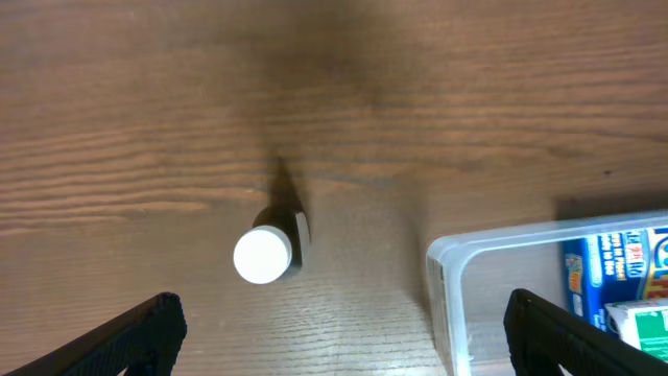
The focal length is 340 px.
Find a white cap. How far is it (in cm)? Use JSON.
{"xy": [263, 250], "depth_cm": 18.3}
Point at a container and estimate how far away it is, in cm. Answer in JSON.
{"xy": [485, 262], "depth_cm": 29.5}
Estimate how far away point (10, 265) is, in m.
0.296
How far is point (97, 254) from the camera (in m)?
0.296
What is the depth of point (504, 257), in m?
0.295
